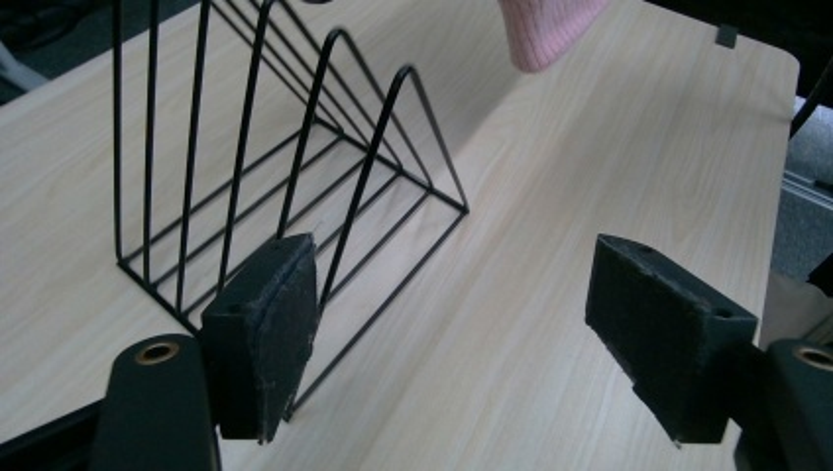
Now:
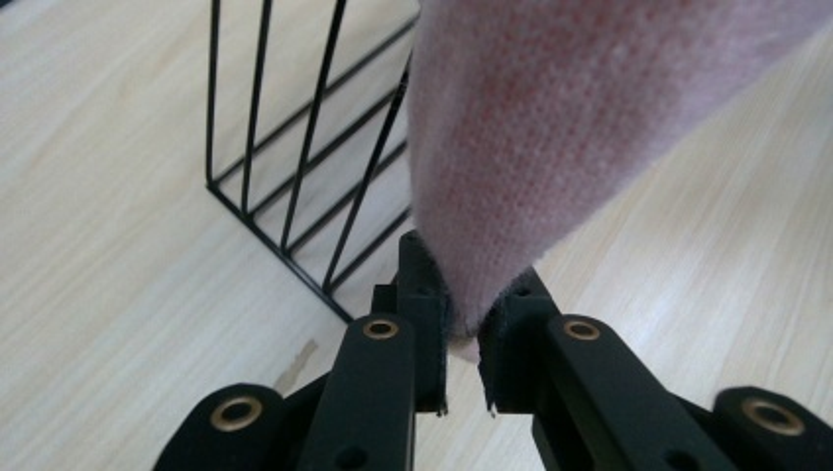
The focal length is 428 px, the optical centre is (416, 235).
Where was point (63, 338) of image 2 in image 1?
out of view
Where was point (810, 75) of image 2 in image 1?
[625, 148]
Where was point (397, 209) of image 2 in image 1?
hidden
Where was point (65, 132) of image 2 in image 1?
out of view
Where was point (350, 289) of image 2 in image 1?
hidden
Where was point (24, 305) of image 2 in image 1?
out of view
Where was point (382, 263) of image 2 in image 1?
hidden
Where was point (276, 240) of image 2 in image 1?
[173, 305]
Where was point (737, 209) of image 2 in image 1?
[574, 252]
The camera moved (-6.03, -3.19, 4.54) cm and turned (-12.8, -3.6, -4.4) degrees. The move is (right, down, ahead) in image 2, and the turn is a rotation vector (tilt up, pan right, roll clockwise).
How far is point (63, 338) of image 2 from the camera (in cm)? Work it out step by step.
Match in image 1: out of view, so can't triangulate
Depth by eye ≈ 22.1 cm
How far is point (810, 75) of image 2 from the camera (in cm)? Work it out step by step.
Match in image 1: (625, 148)
Lens distortion: small
Without the rotation = (625, 148) rotated by (12.8, 3.6, 4.4) degrees = (687, 57)
Parallax in x = 687 - 810 = -123 px
Pixels from centre = 687 - 416 = 271 px
Depth = (focal length × move right - pixels from centre × move ahead) / parallax = (428 × (-6.03) - 271 × 4.54) / (-123) = (-2580.84 - 1230.34) / (-123) = -3811.18 / (-123) = 31.0 cm
